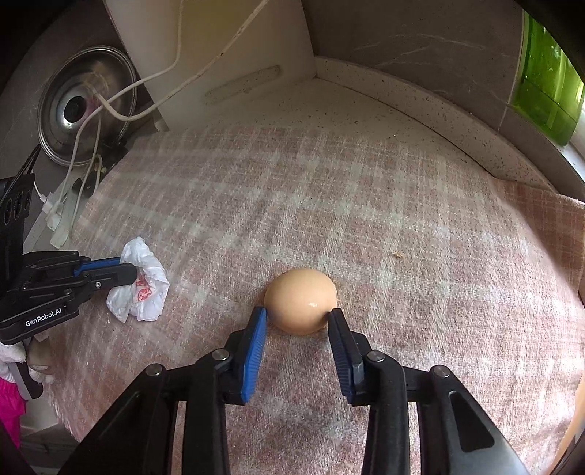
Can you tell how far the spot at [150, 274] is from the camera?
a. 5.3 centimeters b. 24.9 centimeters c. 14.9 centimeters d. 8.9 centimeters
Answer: c.
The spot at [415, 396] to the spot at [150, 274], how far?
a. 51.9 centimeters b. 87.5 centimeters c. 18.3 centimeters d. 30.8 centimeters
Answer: c.
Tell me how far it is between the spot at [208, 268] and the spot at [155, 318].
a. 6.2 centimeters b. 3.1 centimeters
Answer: a.
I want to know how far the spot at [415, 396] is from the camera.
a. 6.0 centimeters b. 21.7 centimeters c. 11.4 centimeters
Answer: a.
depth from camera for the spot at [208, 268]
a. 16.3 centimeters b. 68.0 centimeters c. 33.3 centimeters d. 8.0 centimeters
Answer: a.
